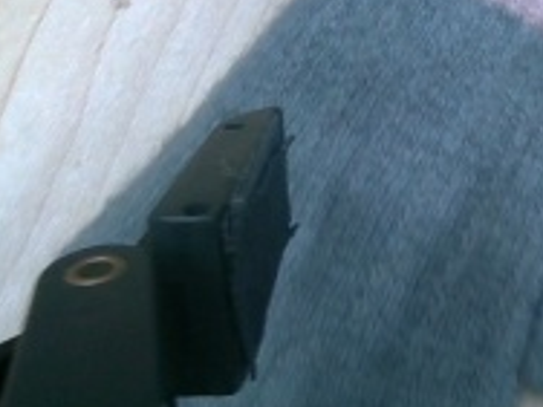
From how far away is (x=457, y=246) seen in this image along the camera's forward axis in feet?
0.435

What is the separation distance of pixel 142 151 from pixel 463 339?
0.083m

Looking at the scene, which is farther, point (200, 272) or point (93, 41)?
point (93, 41)

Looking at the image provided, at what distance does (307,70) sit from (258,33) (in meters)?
0.018

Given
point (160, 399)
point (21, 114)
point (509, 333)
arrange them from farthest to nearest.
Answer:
point (21, 114)
point (509, 333)
point (160, 399)

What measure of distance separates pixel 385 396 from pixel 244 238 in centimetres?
6.4

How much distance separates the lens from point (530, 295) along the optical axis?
129 mm

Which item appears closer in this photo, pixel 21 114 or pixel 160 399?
pixel 160 399

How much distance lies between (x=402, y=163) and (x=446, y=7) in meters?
0.043

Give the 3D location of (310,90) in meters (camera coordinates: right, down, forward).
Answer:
(0.009, -0.026, 0.145)

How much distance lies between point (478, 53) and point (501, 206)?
3.8cm

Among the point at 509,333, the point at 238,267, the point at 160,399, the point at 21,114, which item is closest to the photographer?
the point at 160,399

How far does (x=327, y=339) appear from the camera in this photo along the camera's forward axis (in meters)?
0.132

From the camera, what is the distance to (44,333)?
6.8 cm

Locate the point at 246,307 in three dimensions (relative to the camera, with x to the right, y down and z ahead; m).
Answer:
(-0.003, 0.013, 0.083)

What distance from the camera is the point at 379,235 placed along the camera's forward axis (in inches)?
5.27

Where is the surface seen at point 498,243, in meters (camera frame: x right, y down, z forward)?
(0.050, 0.009, 0.132)

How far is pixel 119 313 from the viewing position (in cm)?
6.9

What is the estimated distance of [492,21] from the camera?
0.145 meters

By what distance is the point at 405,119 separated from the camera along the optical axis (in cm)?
14.0

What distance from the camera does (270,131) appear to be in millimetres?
99

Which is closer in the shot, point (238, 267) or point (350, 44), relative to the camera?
point (238, 267)

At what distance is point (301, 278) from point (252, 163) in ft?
0.165
